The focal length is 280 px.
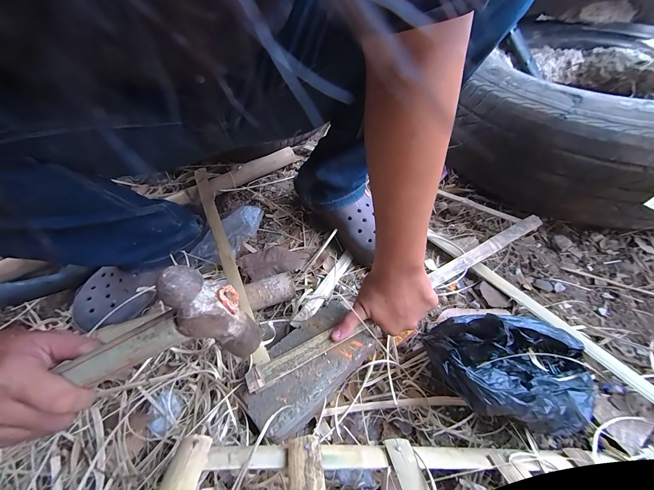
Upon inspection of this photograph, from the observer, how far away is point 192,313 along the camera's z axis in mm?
182

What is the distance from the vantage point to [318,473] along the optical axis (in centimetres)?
23.4

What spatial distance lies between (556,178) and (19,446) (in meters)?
0.820

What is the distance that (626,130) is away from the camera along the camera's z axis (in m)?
0.378

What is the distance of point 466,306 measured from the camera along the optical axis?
0.438 m

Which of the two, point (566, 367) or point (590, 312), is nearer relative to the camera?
point (566, 367)

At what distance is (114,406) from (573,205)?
74.6cm

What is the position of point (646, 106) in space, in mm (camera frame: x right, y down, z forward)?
(448, -195, 389)

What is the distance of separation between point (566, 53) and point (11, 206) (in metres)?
1.053

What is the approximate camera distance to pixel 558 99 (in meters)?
0.414

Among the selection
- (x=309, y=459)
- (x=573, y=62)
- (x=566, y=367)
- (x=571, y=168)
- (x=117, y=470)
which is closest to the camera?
(x=309, y=459)

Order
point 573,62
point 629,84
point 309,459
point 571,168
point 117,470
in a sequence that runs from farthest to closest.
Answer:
point 573,62
point 629,84
point 571,168
point 117,470
point 309,459

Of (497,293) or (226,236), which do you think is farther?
(226,236)

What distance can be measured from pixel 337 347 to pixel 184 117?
0.348m

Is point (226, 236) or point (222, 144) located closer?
point (222, 144)

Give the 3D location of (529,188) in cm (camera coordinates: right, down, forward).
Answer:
(36.6, -10.2, 50.1)

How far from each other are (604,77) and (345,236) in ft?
2.374

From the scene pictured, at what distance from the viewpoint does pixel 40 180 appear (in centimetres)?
29.0

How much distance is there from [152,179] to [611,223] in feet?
2.980

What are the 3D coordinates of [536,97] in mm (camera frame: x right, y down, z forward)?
(318, -224, 420)

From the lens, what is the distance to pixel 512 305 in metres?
0.422

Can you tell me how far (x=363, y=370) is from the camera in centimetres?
38.7

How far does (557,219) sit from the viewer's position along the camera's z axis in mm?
513
